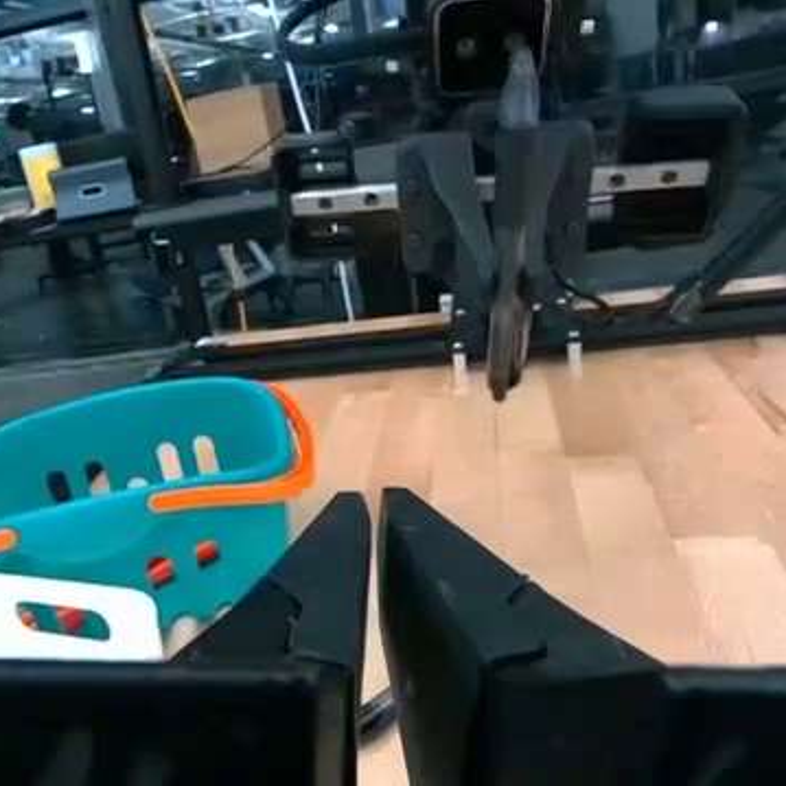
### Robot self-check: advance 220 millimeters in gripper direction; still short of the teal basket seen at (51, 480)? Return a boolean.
True

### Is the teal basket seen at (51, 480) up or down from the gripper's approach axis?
Go down.

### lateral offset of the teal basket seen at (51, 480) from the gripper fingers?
I'd say 188 millimeters left.

